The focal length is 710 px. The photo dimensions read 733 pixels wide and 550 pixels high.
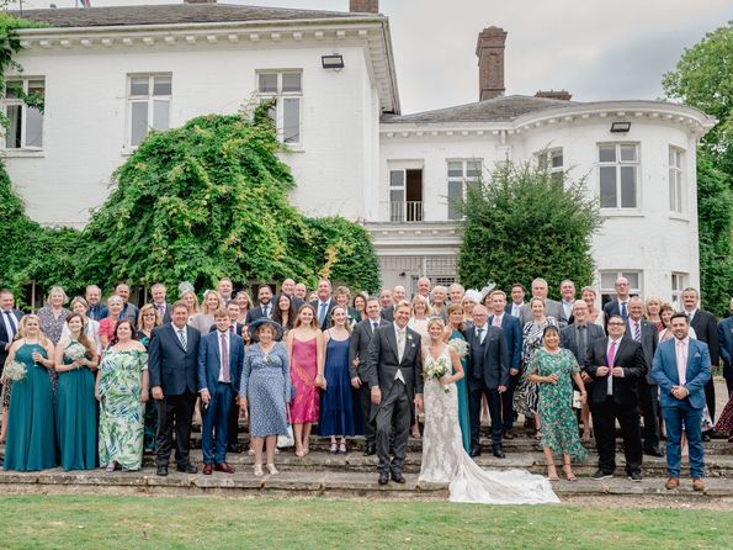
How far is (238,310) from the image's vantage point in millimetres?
9729

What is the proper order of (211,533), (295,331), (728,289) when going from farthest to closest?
(728,289)
(295,331)
(211,533)

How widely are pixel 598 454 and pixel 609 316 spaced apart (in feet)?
6.66

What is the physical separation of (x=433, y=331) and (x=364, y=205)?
895 centimetres

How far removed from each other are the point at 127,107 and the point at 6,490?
11.5 meters

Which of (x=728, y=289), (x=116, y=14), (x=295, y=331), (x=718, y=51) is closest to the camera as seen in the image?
(x=295, y=331)

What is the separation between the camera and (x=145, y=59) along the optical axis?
57.9ft

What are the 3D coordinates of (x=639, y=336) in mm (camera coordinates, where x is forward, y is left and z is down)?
(9516, -3685, 822)

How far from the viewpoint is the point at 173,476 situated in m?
8.70

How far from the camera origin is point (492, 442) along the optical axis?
31.6ft

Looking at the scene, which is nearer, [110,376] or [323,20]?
[110,376]

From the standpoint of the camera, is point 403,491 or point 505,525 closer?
point 505,525

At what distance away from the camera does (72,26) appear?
17617 mm

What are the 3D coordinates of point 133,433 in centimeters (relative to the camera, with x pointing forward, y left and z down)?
(907, 299, 204)

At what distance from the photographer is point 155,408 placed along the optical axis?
9404 mm

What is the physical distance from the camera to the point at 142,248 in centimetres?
1529

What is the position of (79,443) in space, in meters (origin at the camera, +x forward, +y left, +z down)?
(9.17, 3.73, 2.19)

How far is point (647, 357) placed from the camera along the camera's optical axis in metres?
9.27

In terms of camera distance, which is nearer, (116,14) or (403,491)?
(403,491)

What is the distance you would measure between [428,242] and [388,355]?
377 inches

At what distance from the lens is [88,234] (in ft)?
53.0

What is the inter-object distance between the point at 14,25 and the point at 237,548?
15975 millimetres

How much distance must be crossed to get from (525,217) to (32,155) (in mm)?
12265
